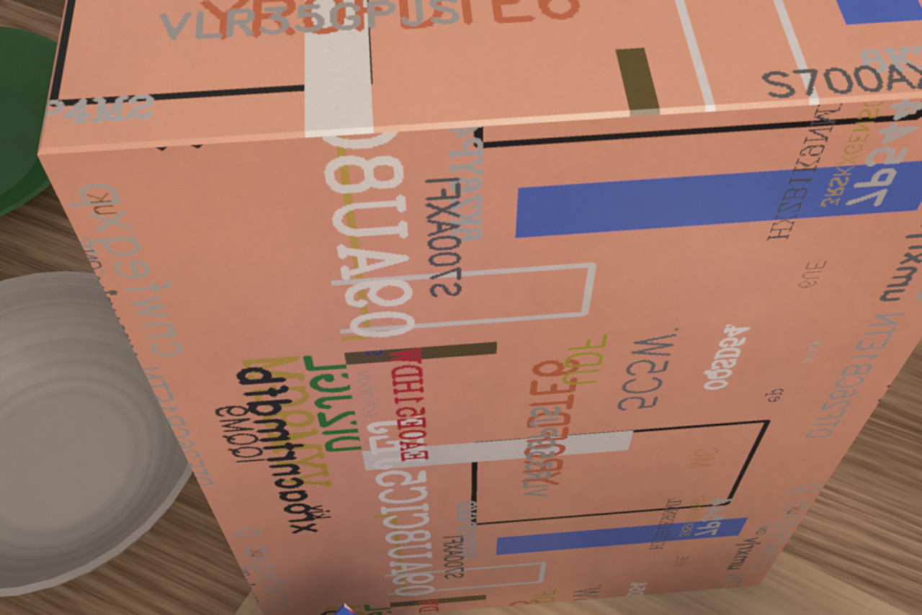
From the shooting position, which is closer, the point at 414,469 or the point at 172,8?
the point at 172,8

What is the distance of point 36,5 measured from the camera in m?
1.878

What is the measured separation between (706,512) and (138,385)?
248 mm

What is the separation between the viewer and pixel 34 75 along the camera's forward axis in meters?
0.564

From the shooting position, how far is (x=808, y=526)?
1.427 ft

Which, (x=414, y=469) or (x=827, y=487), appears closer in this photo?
(x=414, y=469)

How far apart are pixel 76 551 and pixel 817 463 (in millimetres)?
280

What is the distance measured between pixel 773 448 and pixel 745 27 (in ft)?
0.492

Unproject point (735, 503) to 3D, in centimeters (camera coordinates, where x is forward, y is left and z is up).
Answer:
(34.8, -8.9, -6.4)

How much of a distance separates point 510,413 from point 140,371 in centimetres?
23.4

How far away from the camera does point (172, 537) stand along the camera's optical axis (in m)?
0.434

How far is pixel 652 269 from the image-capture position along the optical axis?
0.769 ft

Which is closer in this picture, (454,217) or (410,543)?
(454,217)

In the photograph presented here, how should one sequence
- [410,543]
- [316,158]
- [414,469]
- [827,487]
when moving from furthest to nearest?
[827,487] > [410,543] > [414,469] > [316,158]

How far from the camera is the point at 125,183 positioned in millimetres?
197

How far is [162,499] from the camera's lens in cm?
41.8

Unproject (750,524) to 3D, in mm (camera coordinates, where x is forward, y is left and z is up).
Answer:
(364, -98, -74)

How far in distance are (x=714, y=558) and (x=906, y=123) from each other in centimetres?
22.6

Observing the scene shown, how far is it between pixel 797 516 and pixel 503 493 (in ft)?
0.352

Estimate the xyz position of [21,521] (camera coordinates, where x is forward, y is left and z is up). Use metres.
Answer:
(0.433, 0.177, -0.087)

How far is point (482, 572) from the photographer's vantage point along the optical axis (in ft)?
1.250

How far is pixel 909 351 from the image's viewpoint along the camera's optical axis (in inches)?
10.79

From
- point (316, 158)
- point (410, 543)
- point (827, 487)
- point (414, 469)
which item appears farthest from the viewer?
point (827, 487)
